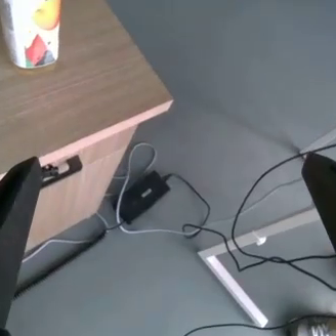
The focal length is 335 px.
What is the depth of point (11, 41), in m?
0.39
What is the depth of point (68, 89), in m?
0.45
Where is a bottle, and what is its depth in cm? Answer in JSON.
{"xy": [31, 31], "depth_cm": 37.4}
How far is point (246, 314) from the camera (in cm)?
119.9
